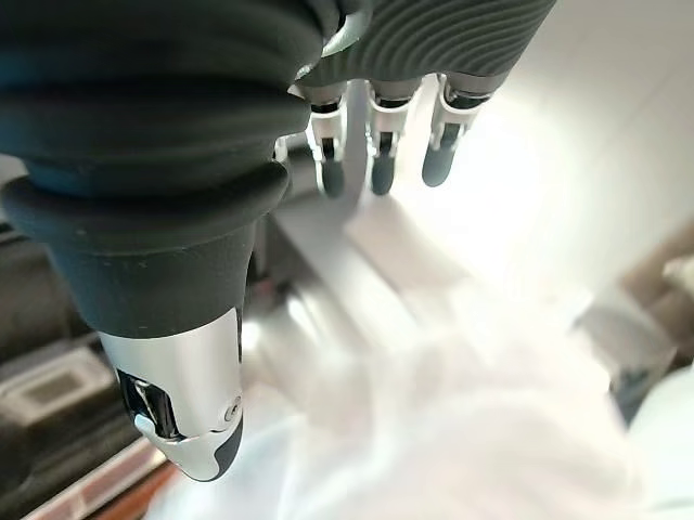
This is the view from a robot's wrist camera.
From this vantage point, how far off is the spot at pixel (x=198, y=250), in centimeters? 7.0
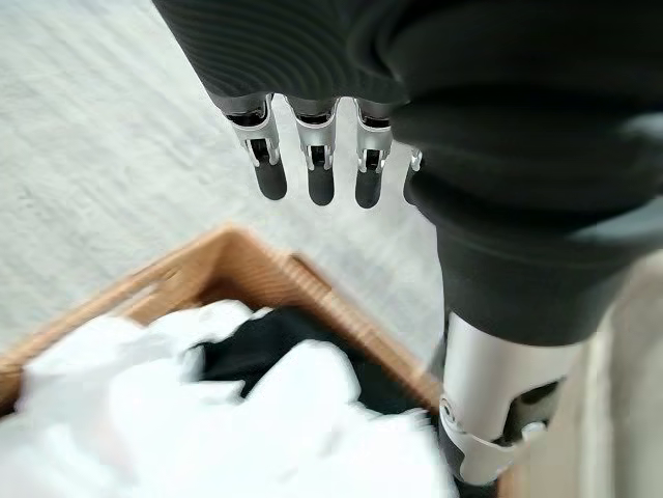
From this vantage point, how far off is the spot at pixel (x=511, y=29), in centimeters? 4.1
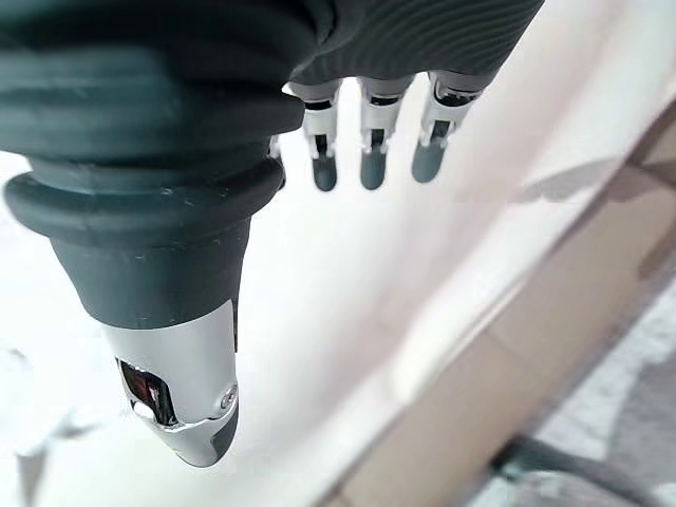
From this vantage point, how far off is the spot at pixel (x=330, y=96), in centimeters? 12.5
